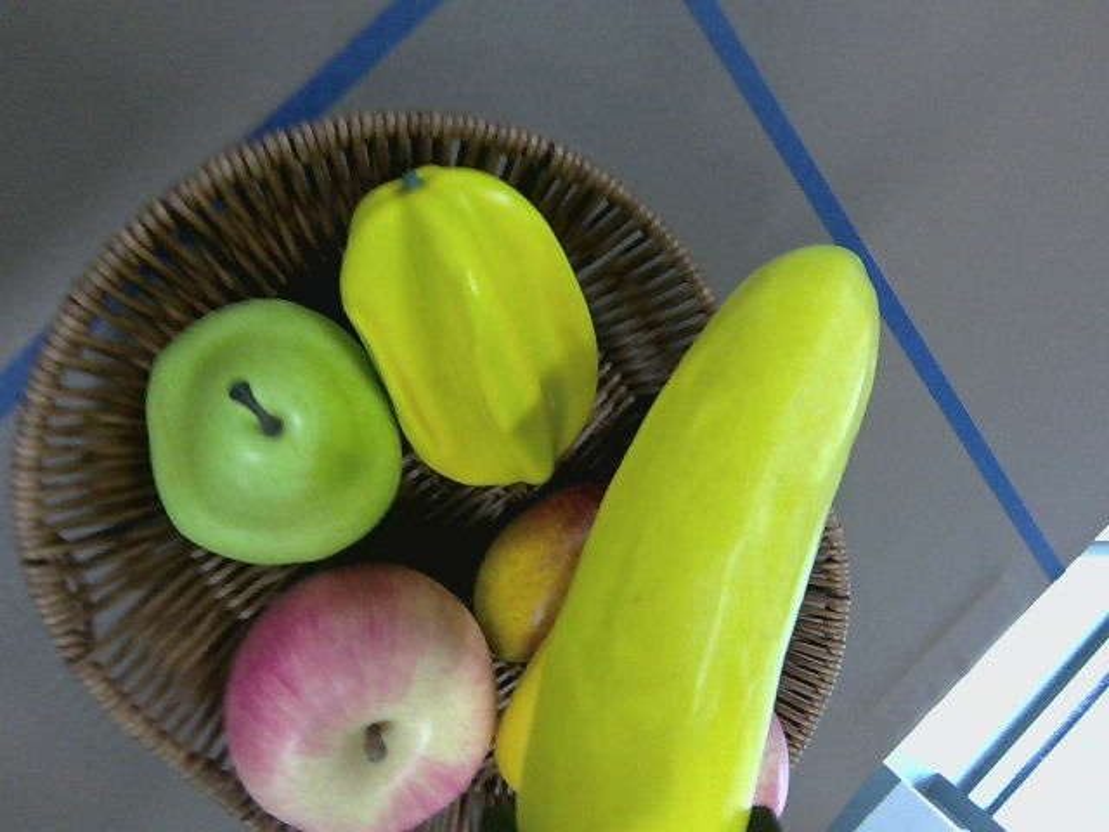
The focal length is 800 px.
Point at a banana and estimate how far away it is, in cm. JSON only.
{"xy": [693, 574], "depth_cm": 15.9}
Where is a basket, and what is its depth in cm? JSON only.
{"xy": [104, 574], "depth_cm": 24.9}
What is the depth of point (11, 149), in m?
0.23
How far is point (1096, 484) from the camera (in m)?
0.41
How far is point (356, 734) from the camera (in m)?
0.23
